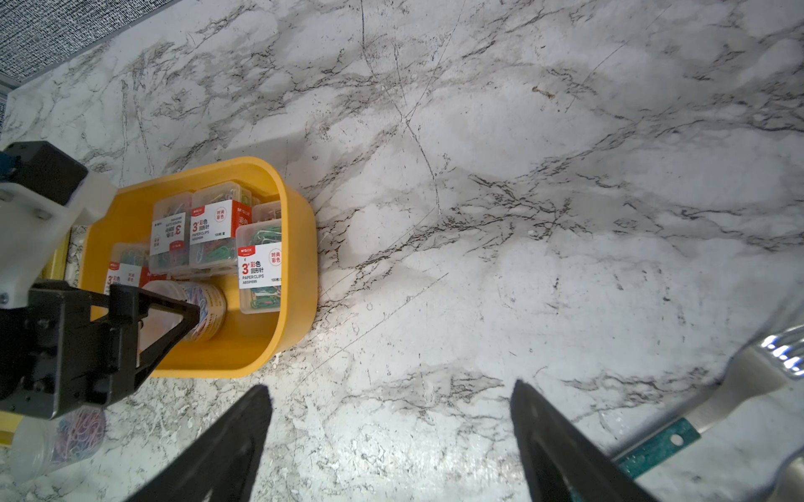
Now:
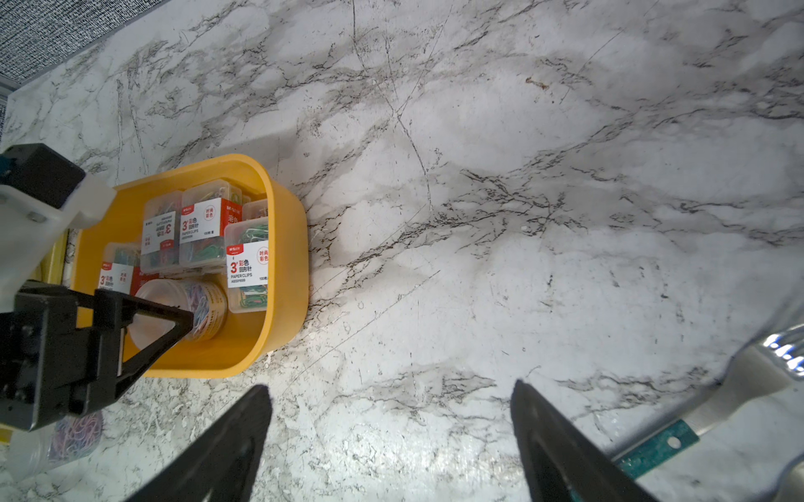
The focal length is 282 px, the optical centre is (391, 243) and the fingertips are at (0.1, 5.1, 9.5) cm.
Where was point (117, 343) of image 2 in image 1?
[135, 335]
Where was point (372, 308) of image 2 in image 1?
[380, 309]
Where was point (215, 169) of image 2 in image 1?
[226, 171]
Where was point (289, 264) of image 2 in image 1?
[300, 265]
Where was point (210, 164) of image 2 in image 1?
[222, 166]
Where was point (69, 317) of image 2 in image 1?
[84, 311]
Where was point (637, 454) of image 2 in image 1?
[641, 451]
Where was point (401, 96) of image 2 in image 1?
[409, 102]
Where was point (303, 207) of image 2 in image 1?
[312, 210]
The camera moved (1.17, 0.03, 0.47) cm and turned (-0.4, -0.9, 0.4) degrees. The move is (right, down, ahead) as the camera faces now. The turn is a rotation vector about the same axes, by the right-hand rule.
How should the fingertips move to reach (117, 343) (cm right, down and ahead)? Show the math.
Match in image 1: (135, 335)
Lens distortion: small
Without the rotation = (135, 335) rotated by (0.4, 0.9, -0.4) degrees = (144, 333)
Parallax in x = 144 − 117 = 27 px
Pixels from centre = 144 − 391 = -247 px
Depth = (focal length × move right − pixels from centre × move ahead) ÷ parallax = (282 × 1.17 − (-247) × 0.47) ÷ 27 = (329.94 − (-116.09)) ÷ 27 = 446.03 ÷ 27 = 16.5 cm
Right of the camera ≈ -16.1 cm
Down from the camera ≈ 5.5 cm
Offset = (right, down, depth) − fingertips = (-16.1, 5.5, 16.5) − (0.1, 5.1, 9.5) = (-16.2, 0.4, 7.0) cm
Between the fingers? no
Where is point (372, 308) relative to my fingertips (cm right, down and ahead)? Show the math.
Match in image 1: (380, 309)
Lens distortion: small
Without the rotation = (380, 309) rotated by (0.4, 0.9, -0.4) degrees = (385, 307)
Parallax in x = 385 − 372 = 13 px
Pixels from centre = 385 − 391 = -6 px
Depth = (focal length × move right − pixels from centre × move ahead) ÷ parallax = (282 × 1.17 − (-6) × 0.47) ÷ 13 = (329.94 − (-2.82)) ÷ 13 = 332.76 ÷ 13 = 25.6 cm
Right of the camera ≈ -1.8 cm
Down from the camera ≈ 5.5 cm
Offset = (right, down, depth) − fingertips = (-1.8, 5.5, 25.6) − (0.1, 5.1, 9.5) = (-1.9, 0.4, 16.1) cm
Between the fingers? no
